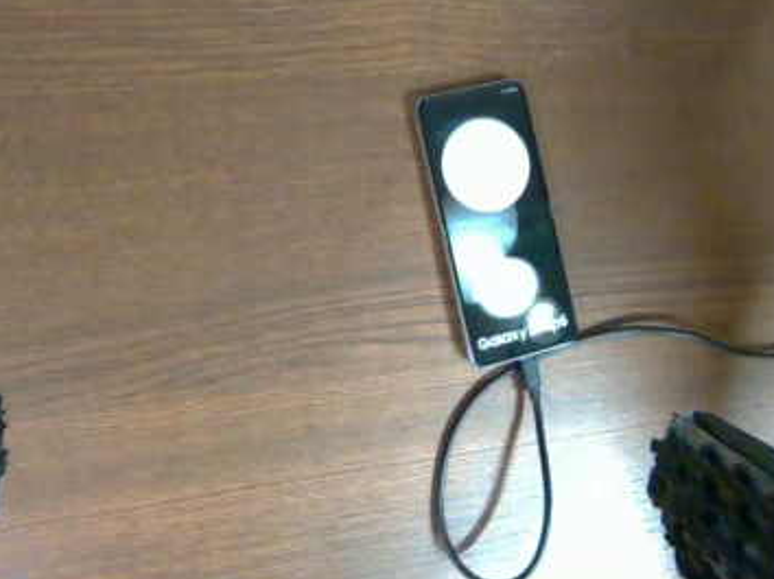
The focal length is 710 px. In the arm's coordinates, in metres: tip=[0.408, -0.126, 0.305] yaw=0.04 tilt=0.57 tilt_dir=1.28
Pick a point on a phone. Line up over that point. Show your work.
Phone: pixel (471, 119)
Spot straight below the gripper: (230, 293)
Gap right in the image: about 0.140 m
Gap up in the image: about 0.104 m
Image right, in the arm's axes = (cos(yaw), sin(yaw)) = (cos(0.04), sin(0.04)) = (0.999, 0.040)
Image up, in the arm's axes = (-sin(yaw), cos(yaw)) = (-0.040, 0.999)
Move = gap right * image right + gap up * image up = 0.140 * (0.999, 0.040) + 0.104 * (-0.040, 0.999) = (0.136, 0.109) m
Target = tip + move = (0.408, -0.126) + (0.136, 0.109) = (0.544, -0.017) m
Length of the move = sqrt(0.136^2 + 0.109^2) = 0.174 m
Lined up before the move (within 0.02 m)? 0.174 >= 0.02, so no
